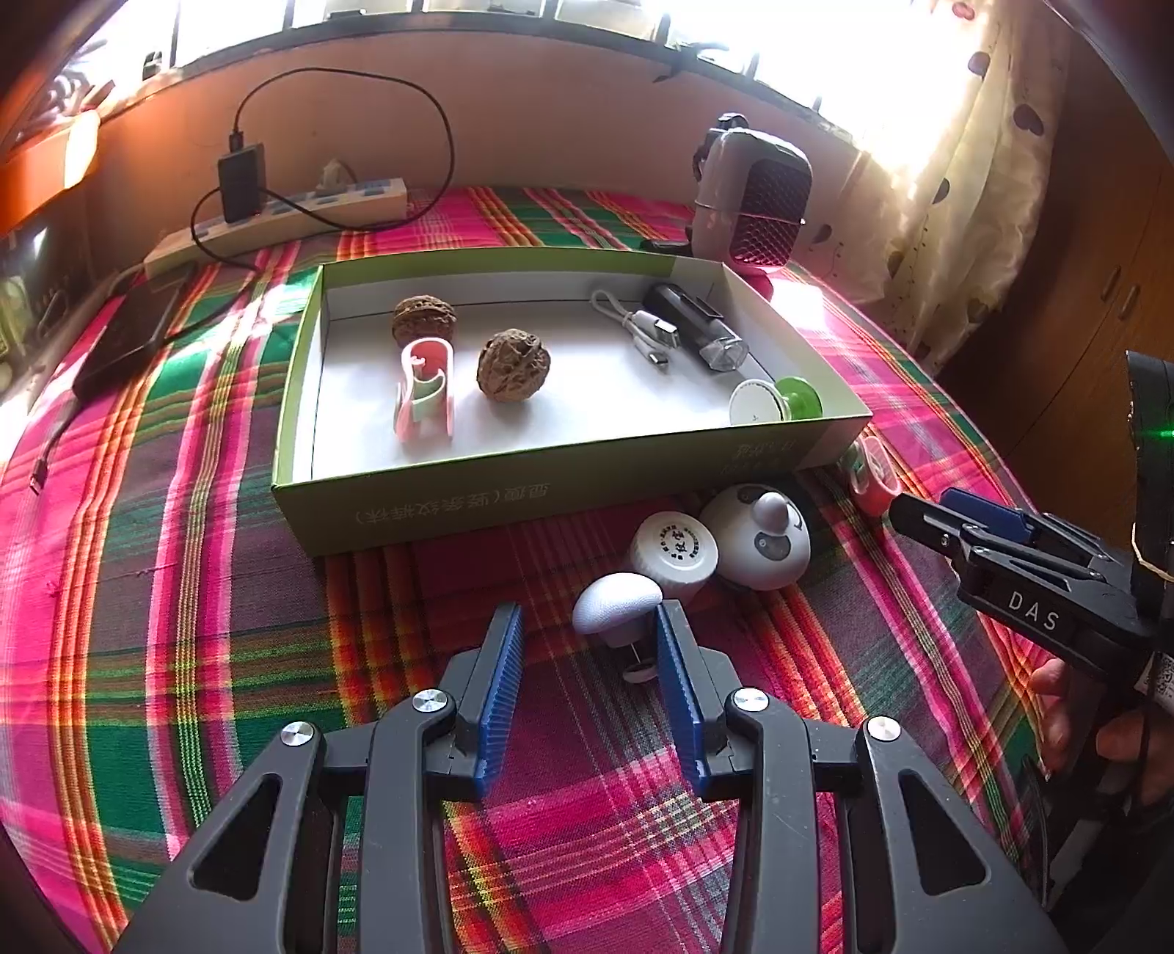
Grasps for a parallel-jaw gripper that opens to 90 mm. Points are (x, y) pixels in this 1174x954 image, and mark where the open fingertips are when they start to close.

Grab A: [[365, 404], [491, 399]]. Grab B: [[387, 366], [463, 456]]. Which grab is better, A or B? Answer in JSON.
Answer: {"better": "B", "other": "blocked"}

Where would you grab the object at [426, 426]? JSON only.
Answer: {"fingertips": [[390, 360], [464, 465]]}

